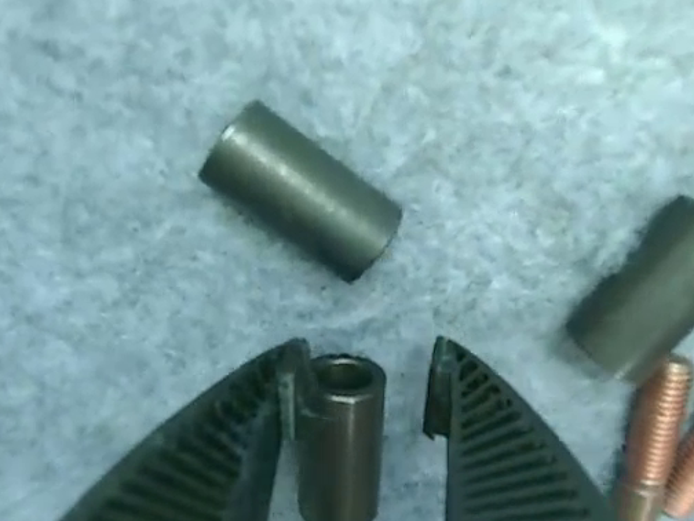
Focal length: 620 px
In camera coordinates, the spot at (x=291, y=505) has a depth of 15 cm.
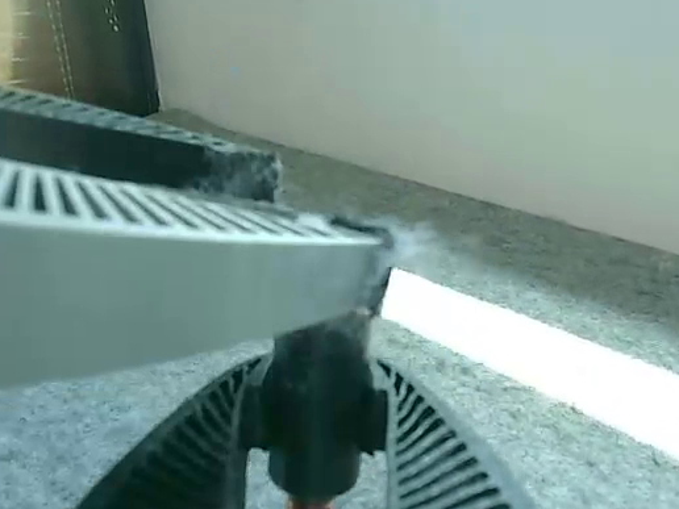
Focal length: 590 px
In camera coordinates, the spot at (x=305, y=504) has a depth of 11 cm.
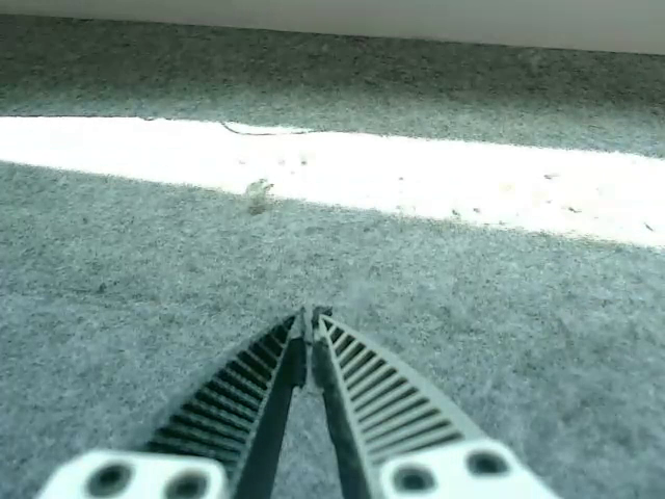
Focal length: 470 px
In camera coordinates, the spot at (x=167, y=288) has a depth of 24 cm.
